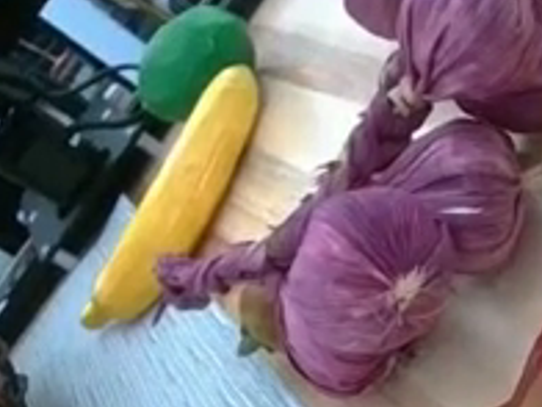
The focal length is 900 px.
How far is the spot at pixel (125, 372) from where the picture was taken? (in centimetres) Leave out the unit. 49.5
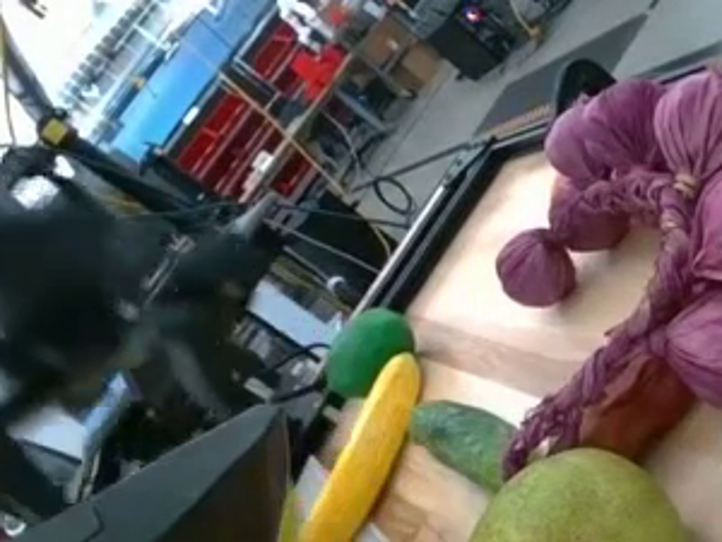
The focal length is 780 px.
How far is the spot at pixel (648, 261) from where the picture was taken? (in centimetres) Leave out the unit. 42.5
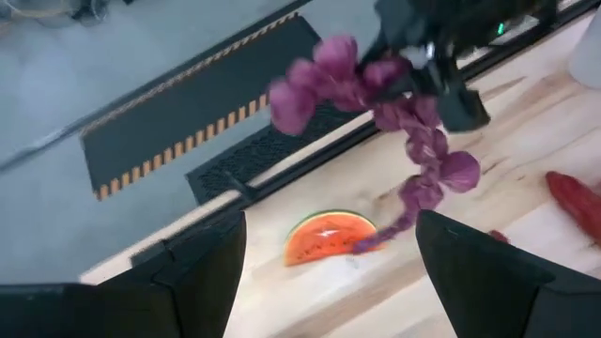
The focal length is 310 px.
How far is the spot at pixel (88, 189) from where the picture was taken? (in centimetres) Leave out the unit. 160.2
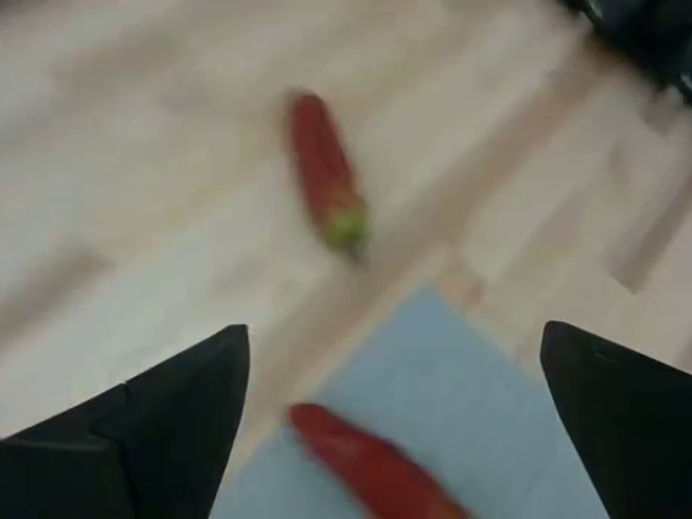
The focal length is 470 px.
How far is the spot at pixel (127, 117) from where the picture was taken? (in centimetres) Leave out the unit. 34.7
